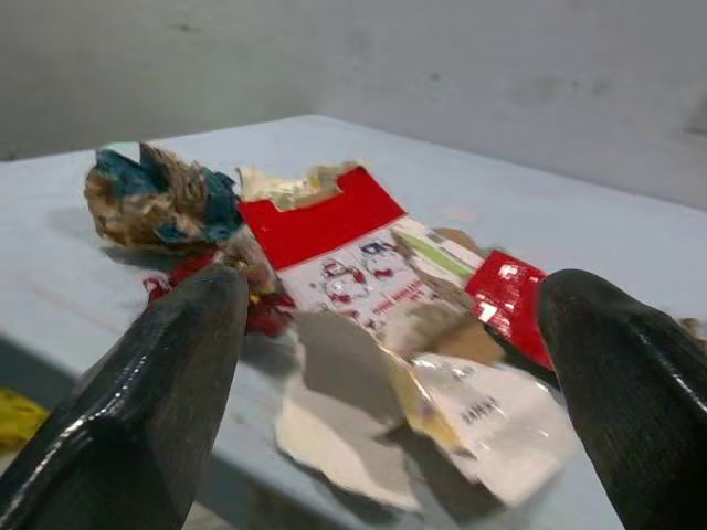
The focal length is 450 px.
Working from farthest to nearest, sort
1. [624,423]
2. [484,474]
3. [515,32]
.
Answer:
[515,32] > [484,474] > [624,423]

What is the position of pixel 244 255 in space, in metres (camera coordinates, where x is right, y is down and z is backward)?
(-0.055, -0.003, -0.227)

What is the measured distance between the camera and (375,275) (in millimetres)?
282

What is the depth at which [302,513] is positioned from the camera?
176 mm

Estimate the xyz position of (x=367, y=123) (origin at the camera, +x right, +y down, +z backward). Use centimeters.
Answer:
(2.9, -27.7, -89.3)

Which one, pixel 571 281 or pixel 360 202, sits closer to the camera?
pixel 571 281

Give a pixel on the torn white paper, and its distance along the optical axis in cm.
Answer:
[333, 414], 20.9 cm

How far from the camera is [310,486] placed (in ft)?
0.588

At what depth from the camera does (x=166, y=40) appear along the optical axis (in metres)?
0.962

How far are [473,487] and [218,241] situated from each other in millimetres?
201

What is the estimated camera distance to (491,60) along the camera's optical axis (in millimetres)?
831

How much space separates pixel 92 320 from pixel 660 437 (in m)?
0.255

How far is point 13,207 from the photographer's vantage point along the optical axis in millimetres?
336

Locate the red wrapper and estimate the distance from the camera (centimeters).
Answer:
(322, 215), 30.8 centimeters

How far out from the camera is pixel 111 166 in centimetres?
30.3

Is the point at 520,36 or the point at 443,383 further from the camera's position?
the point at 520,36

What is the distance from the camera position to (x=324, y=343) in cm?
22.3

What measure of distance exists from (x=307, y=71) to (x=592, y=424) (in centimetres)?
92.0
